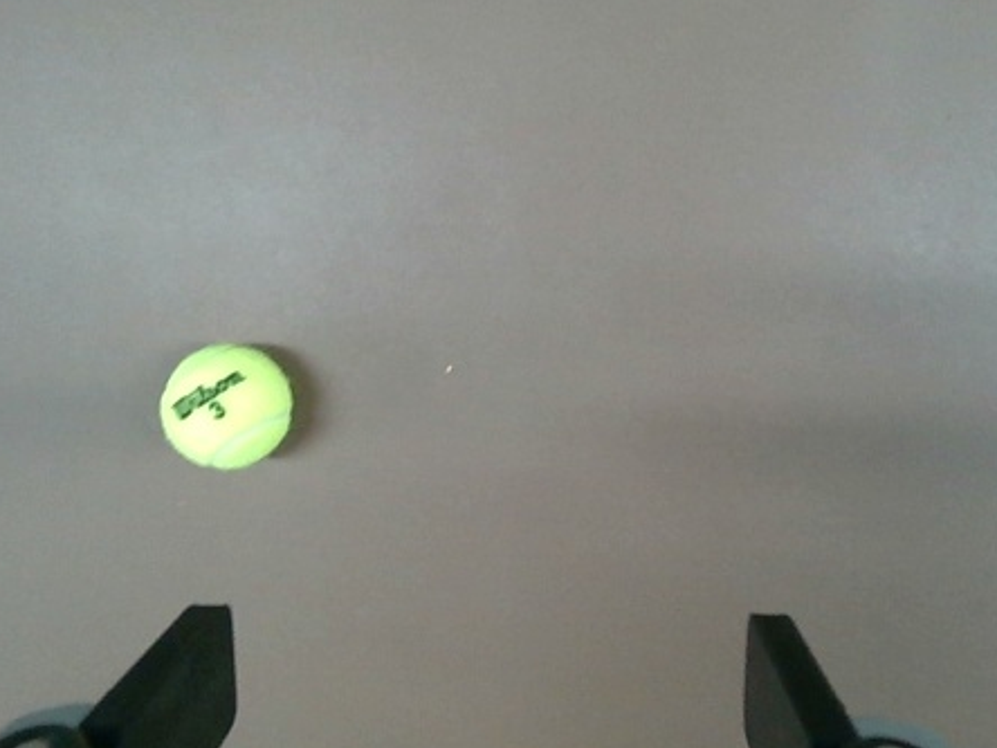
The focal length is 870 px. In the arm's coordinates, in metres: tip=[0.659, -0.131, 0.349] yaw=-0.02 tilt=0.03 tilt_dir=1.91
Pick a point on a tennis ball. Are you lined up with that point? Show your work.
Tennis ball: pixel (227, 400)
Going straight down, the gripper lands at: (536, 402)
Offset right in the picture ≈ -0.161 m
Offset up in the picture ≈ 0.012 m
Picture right, in the arm's axes = (cos(yaw), sin(yaw)) = (cos(-0.02), sin(-0.02)) = (1.000, -0.020)
Picture up, in the arm's axes = (-sin(yaw), cos(yaw)) = (0.020, 1.000)
Move = offset right · picture right + offset up · picture up = -0.161 · (1.000, -0.020) + 0.012 · (0.020, 1.000) = (-0.161, 0.015) m
Goal = tip + move = (0.659, -0.131) + (-0.161, 0.015) = (0.498, -0.116) m
Distance to move = √((-0.161)² + 0.015²) = 0.162 m
Lined up (within 0.02 m)? 0.162 ≥ 0.02, so no
